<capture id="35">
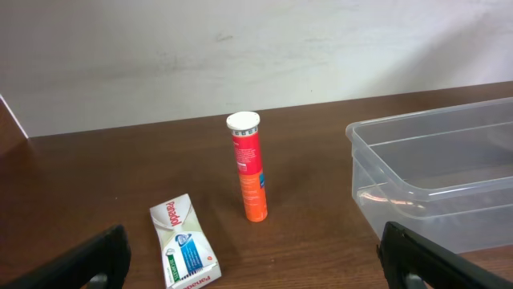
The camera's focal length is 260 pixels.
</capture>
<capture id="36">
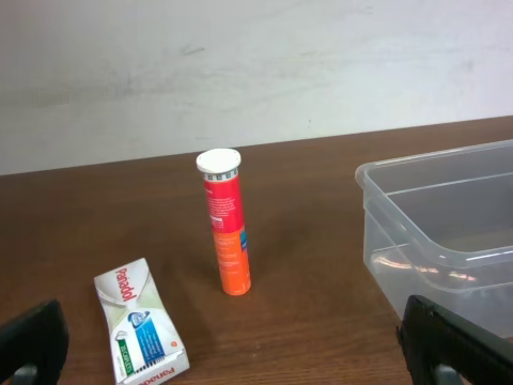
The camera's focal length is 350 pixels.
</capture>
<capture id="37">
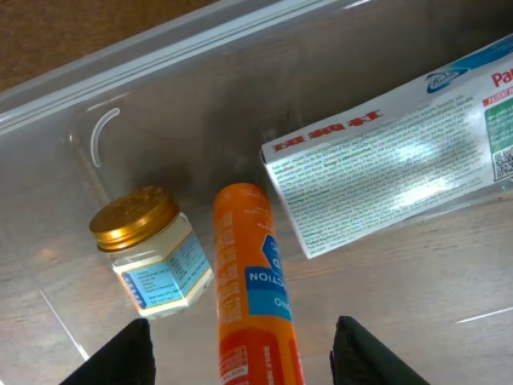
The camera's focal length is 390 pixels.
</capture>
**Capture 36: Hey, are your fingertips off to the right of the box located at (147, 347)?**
yes

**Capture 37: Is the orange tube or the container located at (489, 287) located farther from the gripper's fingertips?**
the container

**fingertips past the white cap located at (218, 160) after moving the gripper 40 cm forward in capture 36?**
yes

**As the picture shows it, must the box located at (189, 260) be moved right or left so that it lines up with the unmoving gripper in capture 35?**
right

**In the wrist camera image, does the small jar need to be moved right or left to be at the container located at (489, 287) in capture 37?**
right

